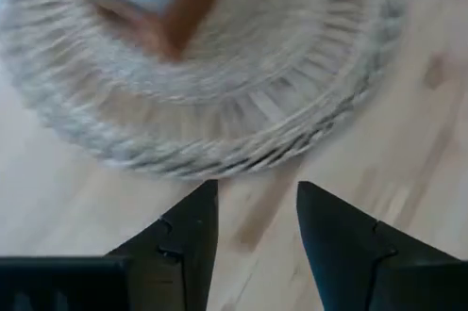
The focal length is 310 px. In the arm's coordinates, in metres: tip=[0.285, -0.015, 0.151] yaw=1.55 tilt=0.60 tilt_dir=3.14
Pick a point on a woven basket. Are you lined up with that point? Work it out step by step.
Woven basket: pixel (210, 117)
Where the gripper would land if it went straight down: (250, 211)
Error right in the image ≈ -0.034 m
Error up in the image ≈ 0.080 m
Image right, in the arm's axes = (cos(yaw), sin(yaw)) = (cos(1.55), sin(1.55)) = (0.021, 1.000)
Image up, in the arm's axes = (-sin(yaw), cos(yaw)) = (-1.000, 0.021)
Move = error right × image right + error up × image up = -0.034 × (0.021, 1.000) + 0.080 × (-1.000, 0.021) = (-0.081, -0.032) m
New position = tip + move = (0.285, -0.015) + (-0.081, -0.032) = (0.204, -0.047) m
Length of the move = √((-0.081)² + (-0.032)²) = 0.087 m
Lined up (within 0.02 m)? 0.087 ≥ 0.02, so no
